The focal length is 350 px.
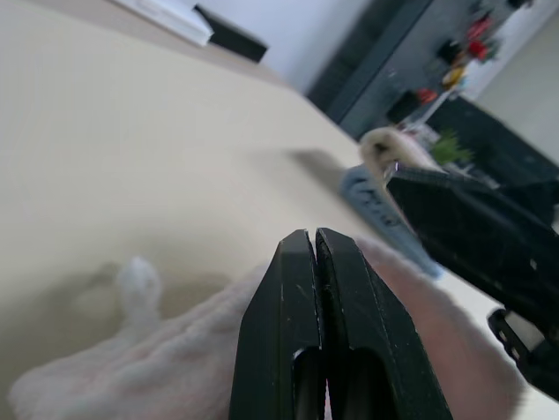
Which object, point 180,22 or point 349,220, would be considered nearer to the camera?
point 349,220

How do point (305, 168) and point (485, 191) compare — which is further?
point (305, 168)

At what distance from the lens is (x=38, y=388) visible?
8.5 centimetres

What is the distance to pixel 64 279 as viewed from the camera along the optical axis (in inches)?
5.17

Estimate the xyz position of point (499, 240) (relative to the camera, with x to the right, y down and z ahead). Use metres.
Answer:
(0.070, 0.010, 0.109)

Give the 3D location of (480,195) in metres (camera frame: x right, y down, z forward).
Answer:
(0.065, -0.005, 0.111)

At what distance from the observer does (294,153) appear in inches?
16.54

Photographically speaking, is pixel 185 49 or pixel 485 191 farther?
pixel 185 49

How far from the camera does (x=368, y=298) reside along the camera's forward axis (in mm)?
66

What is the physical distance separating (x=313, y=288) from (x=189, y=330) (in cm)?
4.3

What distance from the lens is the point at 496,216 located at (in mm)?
108

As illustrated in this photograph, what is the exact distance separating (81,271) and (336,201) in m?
0.285

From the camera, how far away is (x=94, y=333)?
0.122 metres

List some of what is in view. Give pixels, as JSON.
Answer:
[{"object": "fluffy towel", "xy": [166, 368]}]

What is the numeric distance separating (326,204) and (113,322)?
26.2cm

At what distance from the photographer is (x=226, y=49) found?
2.133 ft

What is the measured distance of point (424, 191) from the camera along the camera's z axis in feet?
0.398

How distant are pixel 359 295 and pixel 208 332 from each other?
46 mm
